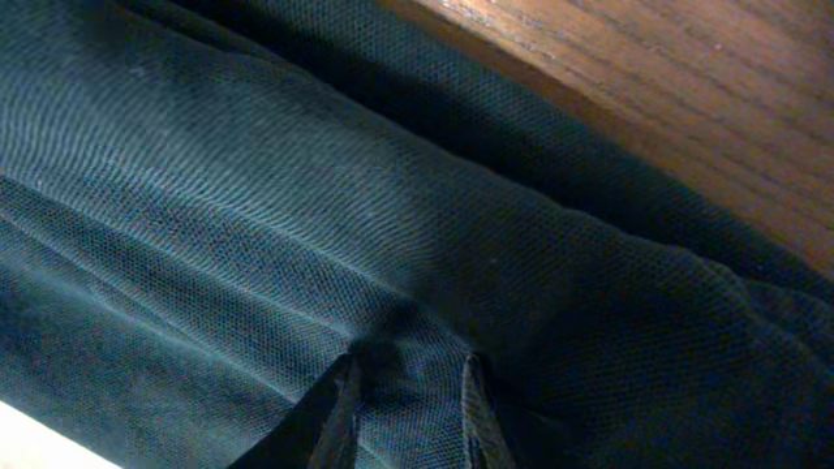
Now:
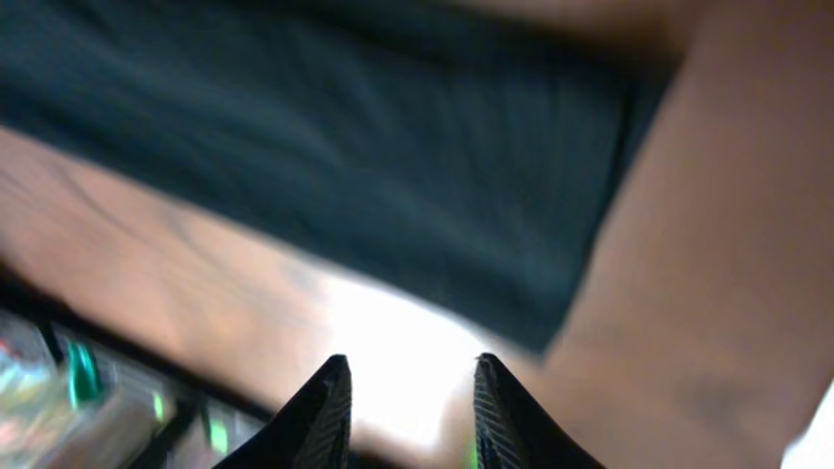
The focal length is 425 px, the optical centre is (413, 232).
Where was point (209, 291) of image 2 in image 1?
out of view
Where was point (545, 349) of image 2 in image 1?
out of view
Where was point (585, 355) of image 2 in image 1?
out of view
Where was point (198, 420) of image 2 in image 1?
out of view
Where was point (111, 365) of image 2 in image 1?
out of view
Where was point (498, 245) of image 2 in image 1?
out of view
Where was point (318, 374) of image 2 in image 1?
on the gripper
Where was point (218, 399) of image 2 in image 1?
out of view
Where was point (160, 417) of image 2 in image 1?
out of view
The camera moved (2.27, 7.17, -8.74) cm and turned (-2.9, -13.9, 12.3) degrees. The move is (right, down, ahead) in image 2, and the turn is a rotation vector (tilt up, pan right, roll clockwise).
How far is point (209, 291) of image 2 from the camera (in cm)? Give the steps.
In image 1: out of view, so can't triangulate
Estimated depth ≈ 30.7 cm
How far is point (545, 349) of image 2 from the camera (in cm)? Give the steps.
In image 1: out of view, so can't triangulate
Estimated depth ≈ 22.9 cm
